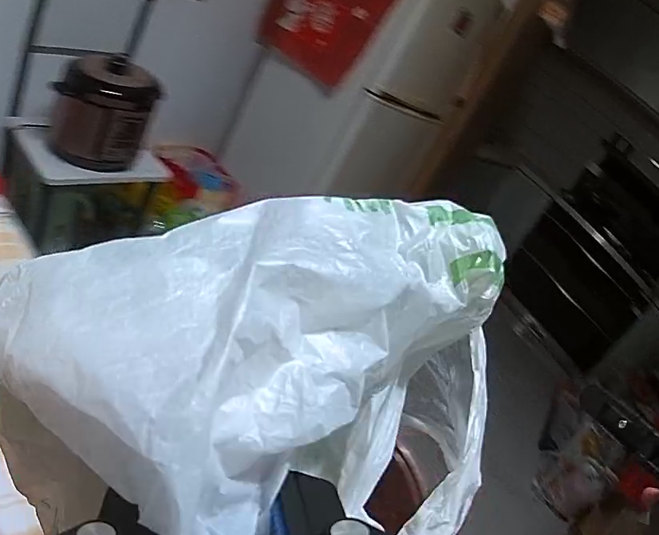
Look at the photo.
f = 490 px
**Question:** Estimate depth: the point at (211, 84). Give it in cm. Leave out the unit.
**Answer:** 170.8

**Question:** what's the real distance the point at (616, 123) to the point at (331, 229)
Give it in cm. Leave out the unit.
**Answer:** 363.6

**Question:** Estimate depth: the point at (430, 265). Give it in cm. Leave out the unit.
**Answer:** 12.5

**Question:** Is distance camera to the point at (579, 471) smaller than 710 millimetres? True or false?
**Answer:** false

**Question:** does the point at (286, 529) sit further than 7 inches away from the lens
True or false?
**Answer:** false

